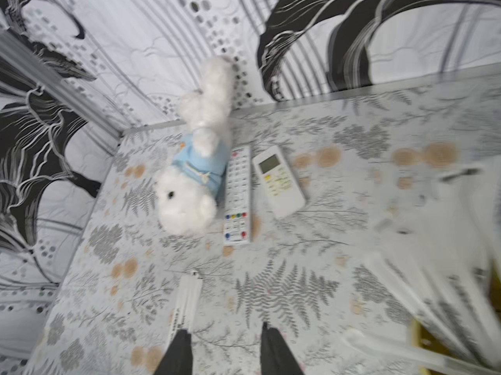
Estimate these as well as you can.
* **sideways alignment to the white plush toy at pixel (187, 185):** 7 centimetres left
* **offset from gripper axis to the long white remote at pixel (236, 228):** 1 centimetre right; 16 centimetres down
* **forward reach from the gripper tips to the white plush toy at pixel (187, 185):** 34 centimetres
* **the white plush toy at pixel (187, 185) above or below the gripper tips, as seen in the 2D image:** above
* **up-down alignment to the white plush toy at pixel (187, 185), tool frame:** 10 centimetres down
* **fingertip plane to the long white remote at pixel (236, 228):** 31 centimetres
